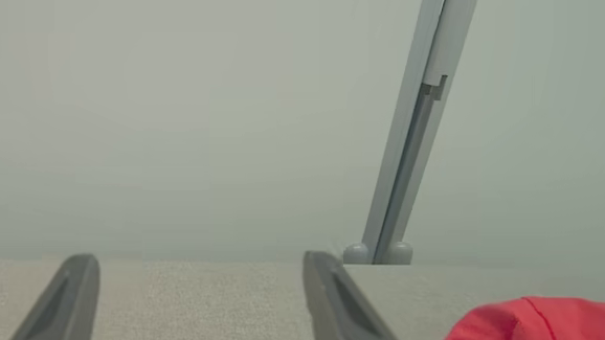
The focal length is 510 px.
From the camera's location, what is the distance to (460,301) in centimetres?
46.3

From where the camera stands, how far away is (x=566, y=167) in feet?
2.840

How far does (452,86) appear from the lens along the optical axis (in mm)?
770

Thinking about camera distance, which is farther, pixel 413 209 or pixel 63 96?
pixel 413 209

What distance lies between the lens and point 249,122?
27.61 inches

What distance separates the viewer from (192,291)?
1.364 ft

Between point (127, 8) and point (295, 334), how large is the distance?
0.438 m

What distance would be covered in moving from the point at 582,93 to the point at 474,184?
0.618 feet

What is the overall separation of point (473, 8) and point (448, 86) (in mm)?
100

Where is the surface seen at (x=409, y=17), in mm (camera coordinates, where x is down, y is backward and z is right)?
(-192, -713, 131)

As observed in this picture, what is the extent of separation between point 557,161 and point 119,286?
0.705 meters

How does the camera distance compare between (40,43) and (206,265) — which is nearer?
(206,265)

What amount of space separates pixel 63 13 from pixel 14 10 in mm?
56

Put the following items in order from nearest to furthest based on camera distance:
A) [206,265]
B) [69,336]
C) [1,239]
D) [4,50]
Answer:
[69,336], [206,265], [4,50], [1,239]

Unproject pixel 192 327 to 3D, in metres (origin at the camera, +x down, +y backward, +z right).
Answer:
(0.115, -0.360, -0.080)

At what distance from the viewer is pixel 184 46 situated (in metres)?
0.641

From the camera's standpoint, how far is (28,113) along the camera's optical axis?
610 mm

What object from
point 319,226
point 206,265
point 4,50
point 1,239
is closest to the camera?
point 206,265

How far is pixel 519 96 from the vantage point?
0.799 metres

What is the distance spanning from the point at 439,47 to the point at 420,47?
0.096 feet

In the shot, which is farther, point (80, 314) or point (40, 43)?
point (40, 43)

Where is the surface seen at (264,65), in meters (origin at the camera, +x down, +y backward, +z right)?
(-0.133, -0.680, -0.051)

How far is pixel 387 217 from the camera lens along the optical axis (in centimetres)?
83.6
